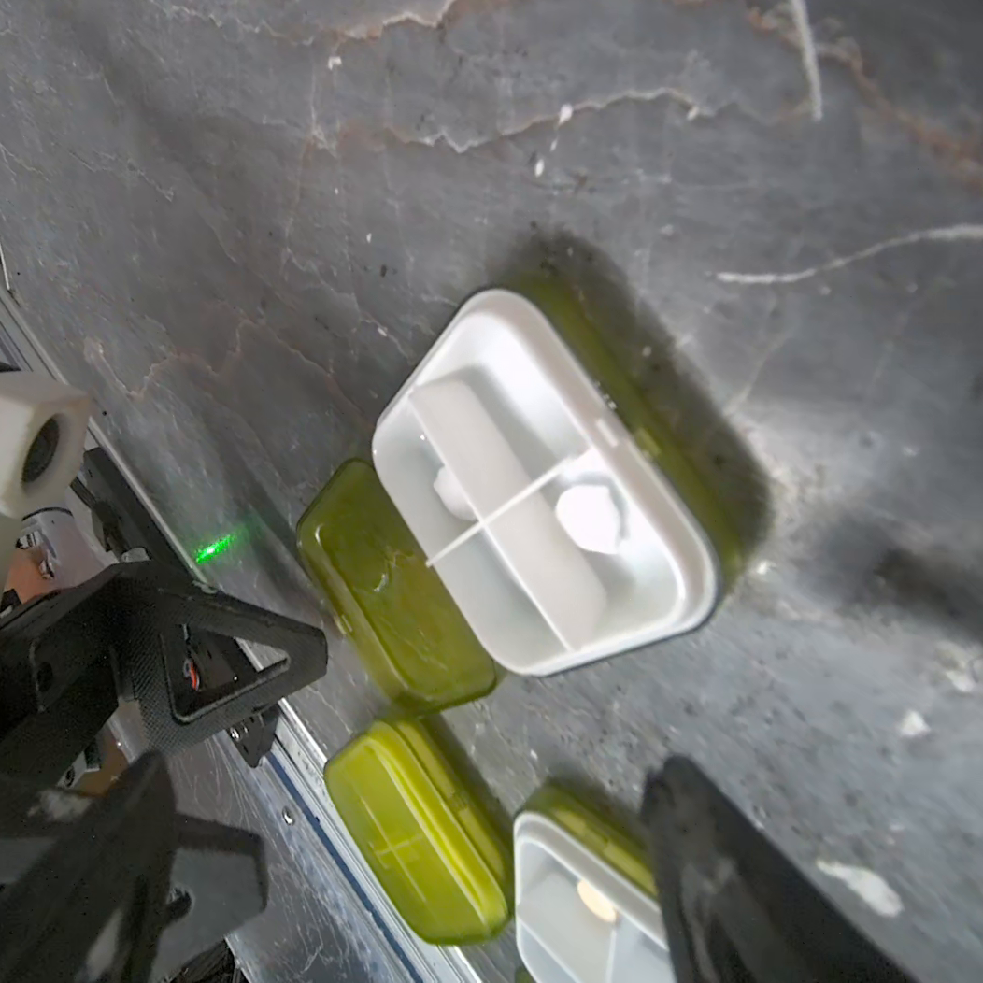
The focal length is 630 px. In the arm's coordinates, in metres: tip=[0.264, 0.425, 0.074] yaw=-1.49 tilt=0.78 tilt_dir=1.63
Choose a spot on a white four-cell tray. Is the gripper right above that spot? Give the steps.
White four-cell tray: at (547, 492)
Spot straight below the gripper: (583, 627)
Error right in the image ≈ -0.012 m
Error up in the image ≈ 0.022 m
Image right, in the arm's axes = (cos(yaw), sin(yaw)) = (cos(-1.49), sin(-1.49)) = (0.081, -0.997)
Image up, in the arm's axes = (-sin(yaw), cos(yaw)) = (0.997, 0.081)
Move = error right * image right + error up * image up = -0.012 * (0.081, -0.997) + 0.022 * (0.997, 0.081) = (0.021, 0.014) m
New position = tip + move = (0.264, 0.425) + (0.021, 0.014) = (0.285, 0.439) m
Length of the move = sqrt(0.021^2 + 0.014^2) = 0.025 m
Lined up (within 0.02 m)? 0.025 >= 0.02, so no
